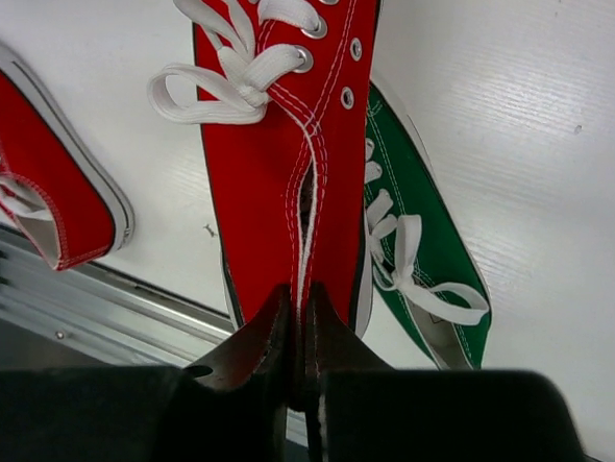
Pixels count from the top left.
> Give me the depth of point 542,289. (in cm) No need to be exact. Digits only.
31
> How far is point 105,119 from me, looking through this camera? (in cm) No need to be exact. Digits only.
36
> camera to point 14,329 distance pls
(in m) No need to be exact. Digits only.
0.45
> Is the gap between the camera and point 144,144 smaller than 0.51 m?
Yes
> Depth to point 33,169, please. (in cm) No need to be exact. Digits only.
32
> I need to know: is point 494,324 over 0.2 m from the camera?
Yes
